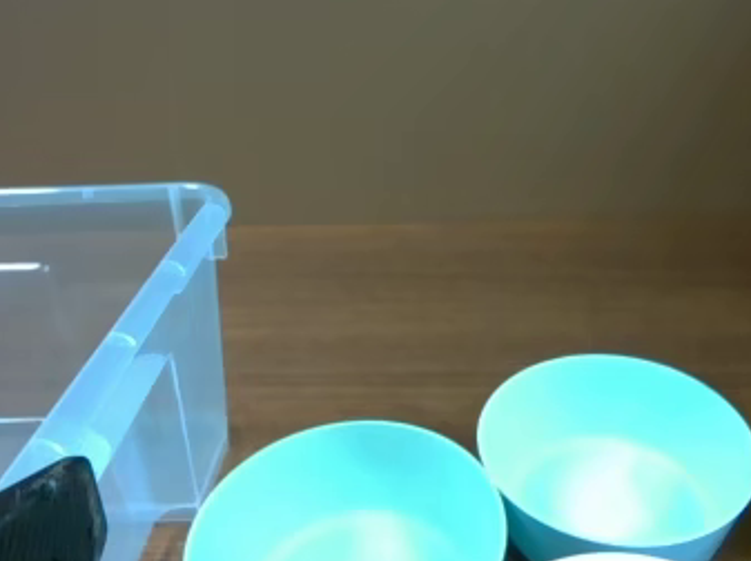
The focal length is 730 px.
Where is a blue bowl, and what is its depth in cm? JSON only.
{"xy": [346, 542], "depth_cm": 31.7}
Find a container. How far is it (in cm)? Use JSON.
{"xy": [10, 308], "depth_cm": 36.1}
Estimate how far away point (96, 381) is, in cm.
22.5
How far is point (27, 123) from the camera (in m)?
0.587
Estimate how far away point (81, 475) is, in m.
0.089
